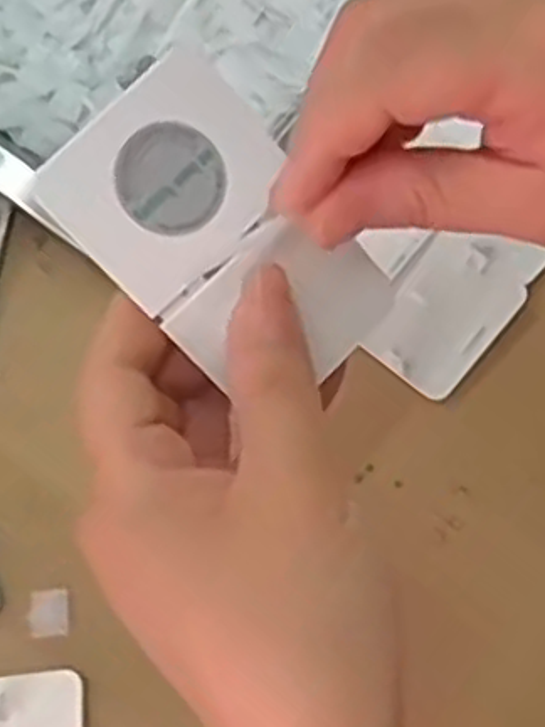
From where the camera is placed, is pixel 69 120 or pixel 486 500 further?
pixel 69 120

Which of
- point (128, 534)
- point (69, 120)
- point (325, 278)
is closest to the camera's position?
point (128, 534)

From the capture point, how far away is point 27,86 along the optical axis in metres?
0.390

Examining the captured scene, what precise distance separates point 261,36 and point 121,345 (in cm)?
19.3

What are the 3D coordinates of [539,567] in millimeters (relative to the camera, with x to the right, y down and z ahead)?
(88, 67, 314)

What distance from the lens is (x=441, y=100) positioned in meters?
0.210

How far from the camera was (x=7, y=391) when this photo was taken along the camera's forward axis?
1.170ft

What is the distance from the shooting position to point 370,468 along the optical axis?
328 mm

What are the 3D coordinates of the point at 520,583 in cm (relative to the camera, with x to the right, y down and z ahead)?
(8.1, 7.2, 31.3)

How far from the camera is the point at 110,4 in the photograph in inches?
15.70

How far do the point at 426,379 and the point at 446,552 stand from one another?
59 mm

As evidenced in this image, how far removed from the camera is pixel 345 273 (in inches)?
10.07

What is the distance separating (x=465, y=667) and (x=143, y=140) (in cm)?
18.7

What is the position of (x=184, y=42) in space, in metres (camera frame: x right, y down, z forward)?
(-0.034, -0.125, 0.389)

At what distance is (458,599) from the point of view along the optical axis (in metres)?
0.311

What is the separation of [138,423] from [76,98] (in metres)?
0.198

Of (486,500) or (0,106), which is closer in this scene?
(486,500)

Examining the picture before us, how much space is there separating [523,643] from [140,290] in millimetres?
168

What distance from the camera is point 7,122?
1.267 feet

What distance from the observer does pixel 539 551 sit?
315 mm

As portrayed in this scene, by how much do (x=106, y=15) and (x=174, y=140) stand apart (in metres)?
0.186

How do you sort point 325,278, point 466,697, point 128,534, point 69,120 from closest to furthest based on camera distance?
point 128,534, point 325,278, point 466,697, point 69,120
